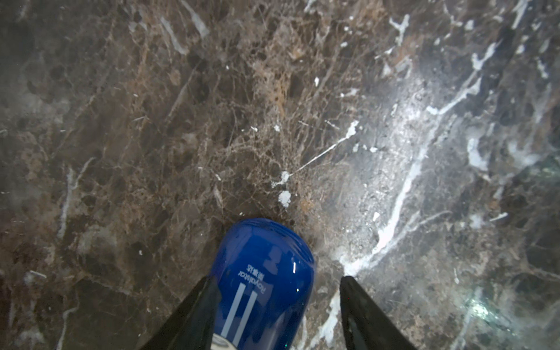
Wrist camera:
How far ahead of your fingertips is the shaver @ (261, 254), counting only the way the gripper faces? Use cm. 0.9
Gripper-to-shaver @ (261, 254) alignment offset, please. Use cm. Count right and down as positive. [-0.8, -0.9]
